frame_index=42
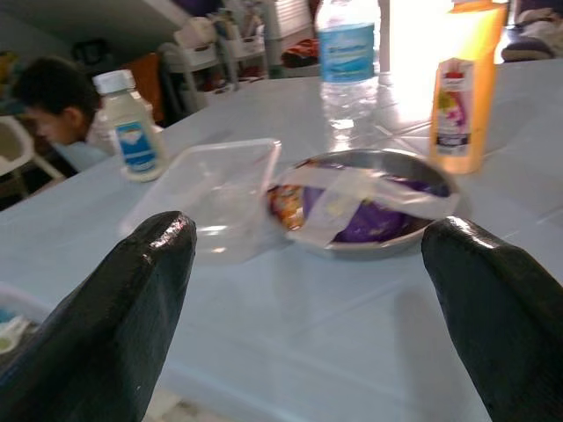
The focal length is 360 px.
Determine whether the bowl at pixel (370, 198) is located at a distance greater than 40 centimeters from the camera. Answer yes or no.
no
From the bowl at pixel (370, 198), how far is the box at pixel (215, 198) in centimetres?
19.5 centimeters
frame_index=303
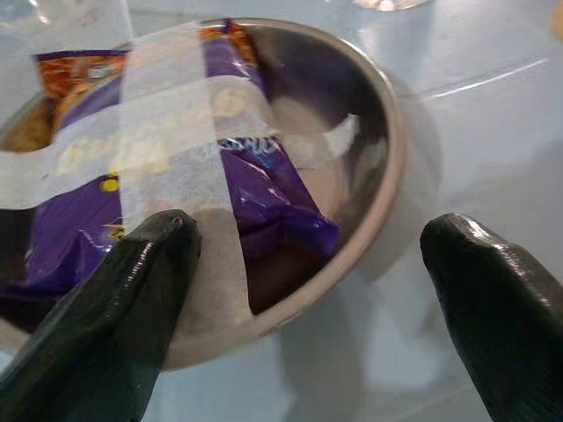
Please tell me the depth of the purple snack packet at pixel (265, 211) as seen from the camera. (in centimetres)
10.9 centimeters
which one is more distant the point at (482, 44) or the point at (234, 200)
the point at (482, 44)
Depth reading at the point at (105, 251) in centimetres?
10.8 centimeters
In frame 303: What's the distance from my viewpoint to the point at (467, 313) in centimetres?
7.9 centimeters
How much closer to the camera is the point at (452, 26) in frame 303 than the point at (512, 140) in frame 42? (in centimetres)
21.5 centimeters
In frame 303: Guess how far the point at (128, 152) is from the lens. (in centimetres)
12.5 centimeters
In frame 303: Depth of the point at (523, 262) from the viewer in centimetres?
6.7 centimeters
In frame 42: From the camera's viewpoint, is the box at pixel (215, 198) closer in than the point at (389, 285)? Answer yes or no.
no
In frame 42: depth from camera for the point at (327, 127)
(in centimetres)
57.1 centimeters
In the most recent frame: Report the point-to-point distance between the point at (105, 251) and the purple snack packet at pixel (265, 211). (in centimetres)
5.0 centimeters
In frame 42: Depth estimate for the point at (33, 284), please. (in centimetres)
33.9 centimeters
